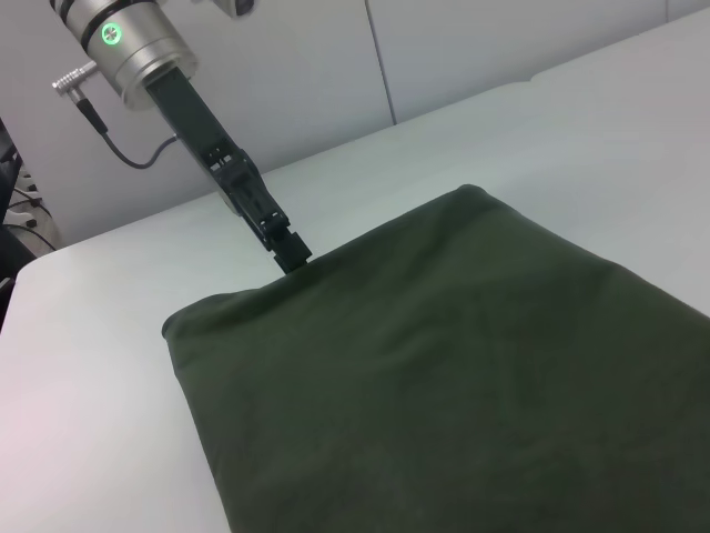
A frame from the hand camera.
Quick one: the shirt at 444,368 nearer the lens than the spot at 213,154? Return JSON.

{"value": true}

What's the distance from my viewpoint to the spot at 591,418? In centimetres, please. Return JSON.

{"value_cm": 29.0}

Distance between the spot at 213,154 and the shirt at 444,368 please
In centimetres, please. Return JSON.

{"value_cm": 19.8}

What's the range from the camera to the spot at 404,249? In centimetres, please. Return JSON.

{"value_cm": 45.2}

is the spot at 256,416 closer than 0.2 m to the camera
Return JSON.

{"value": false}

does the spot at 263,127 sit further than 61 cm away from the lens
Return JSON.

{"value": true}

